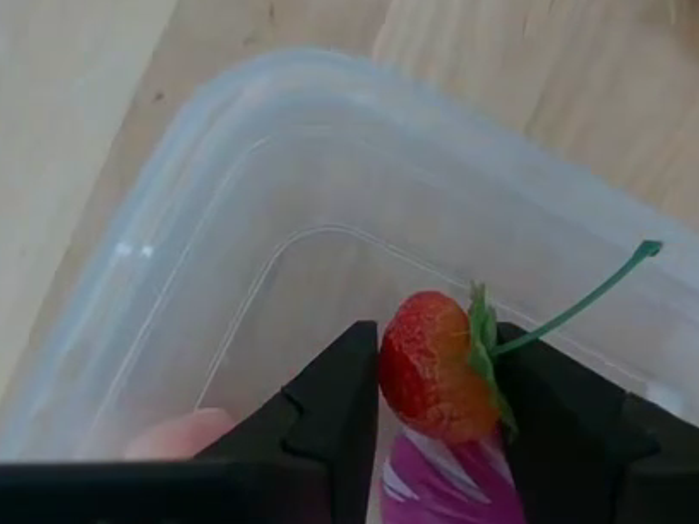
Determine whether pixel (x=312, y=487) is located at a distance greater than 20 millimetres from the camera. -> Yes.
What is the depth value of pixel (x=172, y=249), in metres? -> 0.139 metres.
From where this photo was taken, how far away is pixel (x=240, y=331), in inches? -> 5.5 inches.
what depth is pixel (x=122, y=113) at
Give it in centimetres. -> 13.9 centimetres.
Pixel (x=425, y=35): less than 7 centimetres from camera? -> No.
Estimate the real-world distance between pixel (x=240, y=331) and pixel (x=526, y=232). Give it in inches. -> 3.1 inches.
